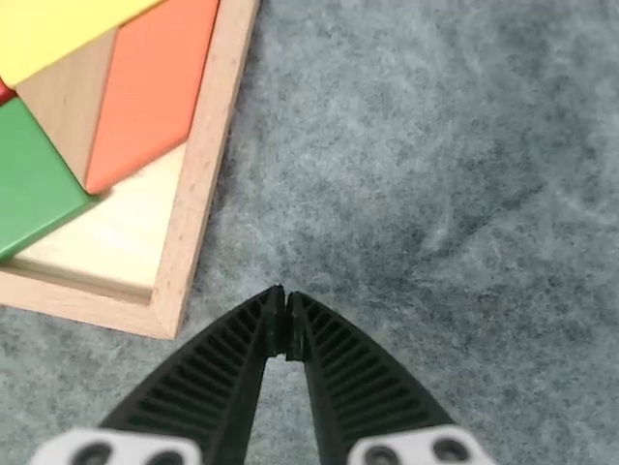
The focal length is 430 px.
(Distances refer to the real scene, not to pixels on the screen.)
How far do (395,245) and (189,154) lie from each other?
0.072 metres

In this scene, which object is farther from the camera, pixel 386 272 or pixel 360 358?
pixel 386 272

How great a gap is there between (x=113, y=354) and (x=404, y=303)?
97mm

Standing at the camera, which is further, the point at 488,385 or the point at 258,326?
the point at 488,385

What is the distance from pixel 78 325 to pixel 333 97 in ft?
0.360

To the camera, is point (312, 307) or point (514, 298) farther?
point (514, 298)

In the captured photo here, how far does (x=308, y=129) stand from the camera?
0.142m

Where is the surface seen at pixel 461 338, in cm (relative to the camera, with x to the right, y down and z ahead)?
(4.9, 3.6, 14.9)

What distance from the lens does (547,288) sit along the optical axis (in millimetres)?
150

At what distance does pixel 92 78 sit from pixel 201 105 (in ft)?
0.103

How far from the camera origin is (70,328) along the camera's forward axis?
140 mm

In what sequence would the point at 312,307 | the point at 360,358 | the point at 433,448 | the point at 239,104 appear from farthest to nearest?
1. the point at 239,104
2. the point at 312,307
3. the point at 360,358
4. the point at 433,448

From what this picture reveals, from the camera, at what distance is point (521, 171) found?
14.7 cm

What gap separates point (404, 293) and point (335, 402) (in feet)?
0.217

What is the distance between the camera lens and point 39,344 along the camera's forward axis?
0.459 ft

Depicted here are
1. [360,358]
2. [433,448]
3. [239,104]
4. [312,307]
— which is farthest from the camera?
[239,104]

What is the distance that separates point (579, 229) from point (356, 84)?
0.295 feet

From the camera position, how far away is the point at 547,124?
14.6 cm

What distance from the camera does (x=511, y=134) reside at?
14.6 cm

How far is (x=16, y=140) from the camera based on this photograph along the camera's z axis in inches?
4.95

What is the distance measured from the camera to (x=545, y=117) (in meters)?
0.145

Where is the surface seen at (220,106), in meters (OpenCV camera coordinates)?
(-0.029, -0.037, 0.129)

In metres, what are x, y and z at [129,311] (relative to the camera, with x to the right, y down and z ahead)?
(-0.057, 0.024, 0.132)
